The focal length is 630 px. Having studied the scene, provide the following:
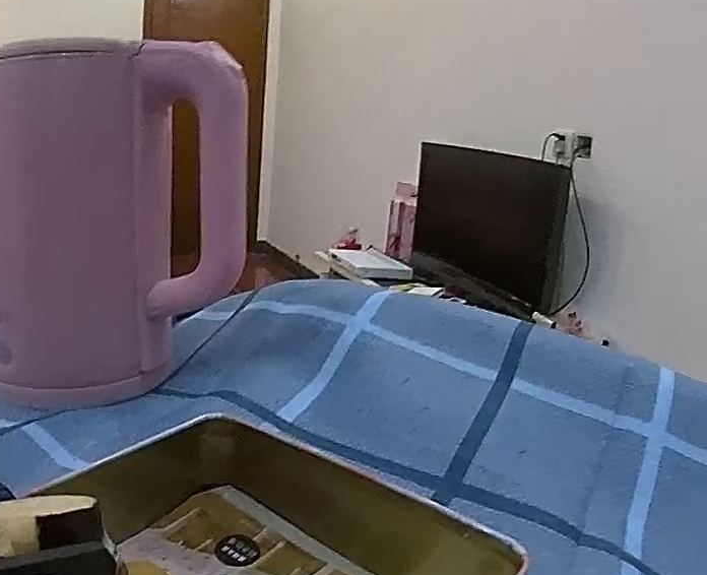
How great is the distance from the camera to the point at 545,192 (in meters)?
1.747

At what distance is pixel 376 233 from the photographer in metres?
3.026

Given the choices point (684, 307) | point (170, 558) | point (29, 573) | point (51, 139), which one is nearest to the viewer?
point (29, 573)

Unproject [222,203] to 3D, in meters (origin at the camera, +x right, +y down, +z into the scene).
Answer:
(-0.071, -0.049, 0.348)

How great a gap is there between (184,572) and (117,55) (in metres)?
0.277

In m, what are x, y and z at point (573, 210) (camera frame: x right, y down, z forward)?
(0.659, -0.261, 1.806)

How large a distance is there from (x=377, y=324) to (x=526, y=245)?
150.4 centimetres

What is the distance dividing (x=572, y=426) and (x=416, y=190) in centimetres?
221.4

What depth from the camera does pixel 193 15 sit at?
13.244 ft

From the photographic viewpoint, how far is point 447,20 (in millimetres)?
2412

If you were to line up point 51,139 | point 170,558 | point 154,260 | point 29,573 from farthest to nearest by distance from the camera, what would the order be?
point 154,260, point 51,139, point 170,558, point 29,573

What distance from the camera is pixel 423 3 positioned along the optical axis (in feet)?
8.423

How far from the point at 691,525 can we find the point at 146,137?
1.229 feet

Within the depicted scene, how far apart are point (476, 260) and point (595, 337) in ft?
1.618

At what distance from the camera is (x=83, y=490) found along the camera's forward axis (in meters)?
0.202

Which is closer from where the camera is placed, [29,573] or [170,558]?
[29,573]

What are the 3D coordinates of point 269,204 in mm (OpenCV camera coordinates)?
(-582, -610, 4500)

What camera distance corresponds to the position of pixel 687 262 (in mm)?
1440

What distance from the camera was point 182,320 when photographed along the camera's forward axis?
1.585 ft

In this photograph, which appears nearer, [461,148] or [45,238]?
[45,238]

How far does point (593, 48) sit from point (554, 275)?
725 millimetres

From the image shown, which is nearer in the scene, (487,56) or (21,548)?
(21,548)

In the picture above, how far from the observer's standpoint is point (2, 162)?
0.322 meters
